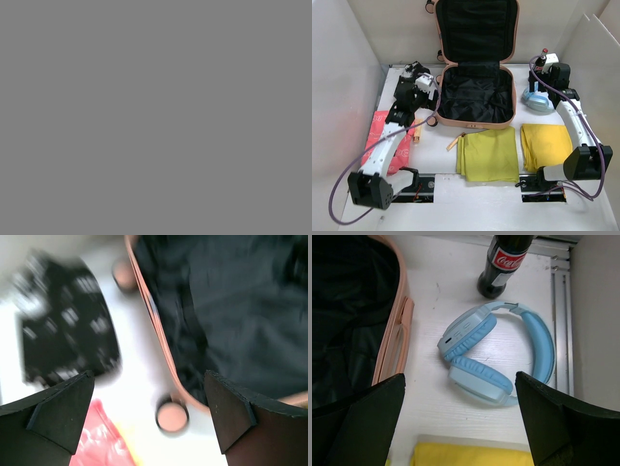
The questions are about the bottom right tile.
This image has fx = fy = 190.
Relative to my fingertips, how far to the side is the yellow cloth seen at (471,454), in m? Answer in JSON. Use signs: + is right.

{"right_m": 0.012}

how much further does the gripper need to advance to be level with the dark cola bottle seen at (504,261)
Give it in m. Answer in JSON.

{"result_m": 0.213}

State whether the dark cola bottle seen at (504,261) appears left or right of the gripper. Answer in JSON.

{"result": "right"}

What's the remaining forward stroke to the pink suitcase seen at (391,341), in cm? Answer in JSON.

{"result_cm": 10.0}

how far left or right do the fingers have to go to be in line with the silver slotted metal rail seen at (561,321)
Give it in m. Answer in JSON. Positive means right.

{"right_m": 0.233}

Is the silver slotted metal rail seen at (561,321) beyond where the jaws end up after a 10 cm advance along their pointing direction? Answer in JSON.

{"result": true}

